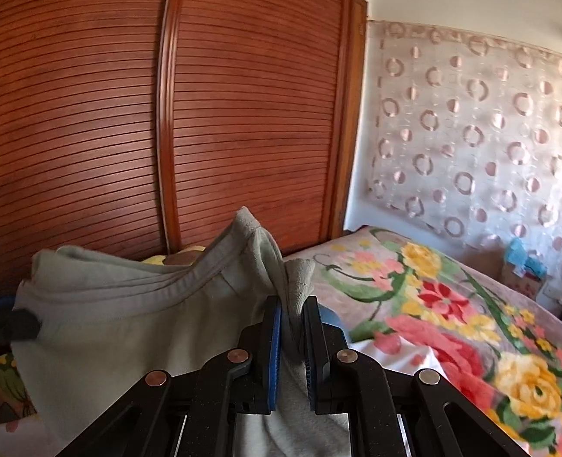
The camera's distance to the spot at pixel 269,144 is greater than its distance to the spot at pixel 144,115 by 31.2 cm.
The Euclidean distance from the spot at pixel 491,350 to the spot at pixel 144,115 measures 107.9 cm.
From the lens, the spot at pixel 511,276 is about 117.5 cm away.
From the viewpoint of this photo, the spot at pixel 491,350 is 57.3 cm away.
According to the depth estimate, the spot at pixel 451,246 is 163.2 cm from the camera.
